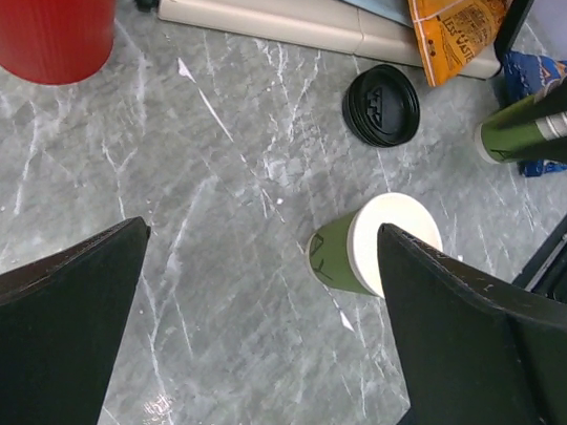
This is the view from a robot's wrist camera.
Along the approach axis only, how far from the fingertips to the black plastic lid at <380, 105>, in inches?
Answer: The fingertips would draw even with the black plastic lid at <380, 105> after a forward move of 11.2 inches.
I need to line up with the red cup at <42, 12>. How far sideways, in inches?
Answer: With respect to the gripper tips, the lateral displacement of the red cup at <42, 12> is 5.8 inches left.
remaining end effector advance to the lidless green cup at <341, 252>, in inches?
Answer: Depth-wise, along the approach, the lidless green cup at <341, 252> lies in front of the fingers by 3.4 inches.
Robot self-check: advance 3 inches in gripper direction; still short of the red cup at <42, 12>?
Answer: Yes
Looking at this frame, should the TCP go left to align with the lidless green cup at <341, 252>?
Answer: No
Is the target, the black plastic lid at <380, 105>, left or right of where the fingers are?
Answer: In the photo, the black plastic lid at <380, 105> is found to the right of the gripper.
